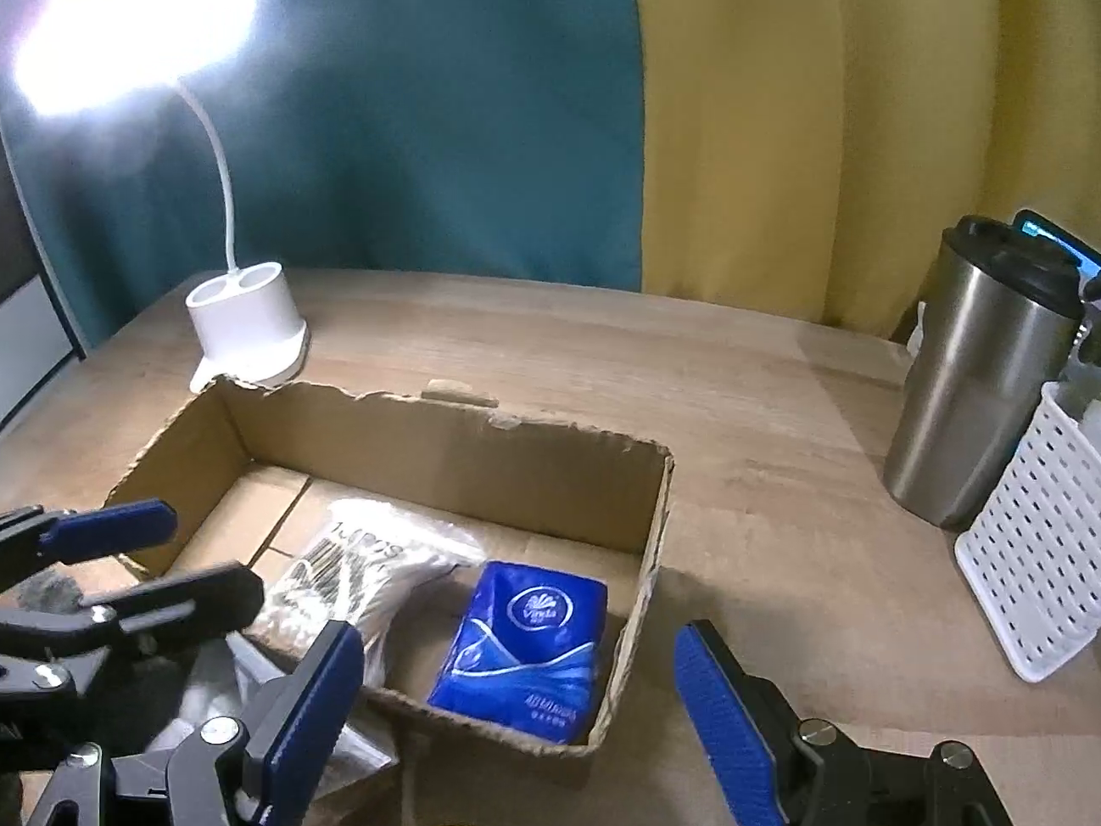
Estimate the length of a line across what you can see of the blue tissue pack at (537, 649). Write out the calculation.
Physical size ≈ 5.5 cm
Edge pixels: (459, 626), (595, 667)
Apparent size = sqrt((595 - 459)^2 + (667 - 626)^2) = 142 px
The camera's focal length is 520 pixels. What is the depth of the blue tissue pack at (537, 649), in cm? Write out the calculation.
Depth = focal length * physical size / apparent size = 520 * 5.5 / 142 = 20.1 cm
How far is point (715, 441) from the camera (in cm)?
30.0
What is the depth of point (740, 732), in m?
0.08
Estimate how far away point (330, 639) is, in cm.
10.0
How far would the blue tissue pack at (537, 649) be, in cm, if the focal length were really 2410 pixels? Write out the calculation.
Depth = focal length * physical size / apparent size = 2410 * 5.5 / 142 = 93.3 cm
